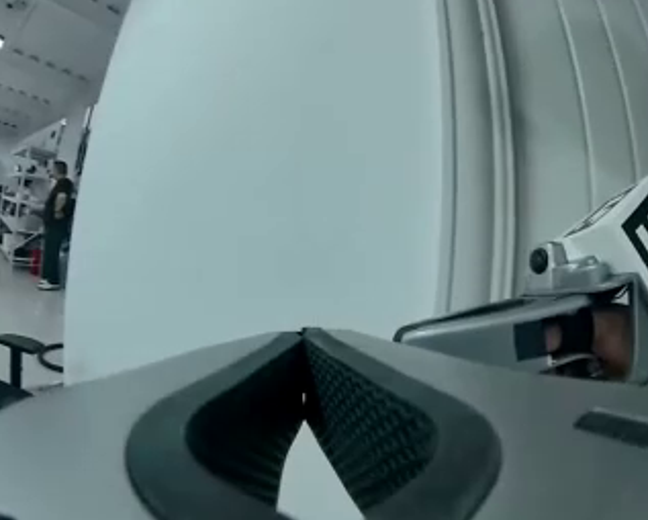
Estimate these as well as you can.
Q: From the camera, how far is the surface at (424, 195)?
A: 471 millimetres
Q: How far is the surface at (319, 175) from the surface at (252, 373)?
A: 508 millimetres
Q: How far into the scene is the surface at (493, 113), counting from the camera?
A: 427 millimetres
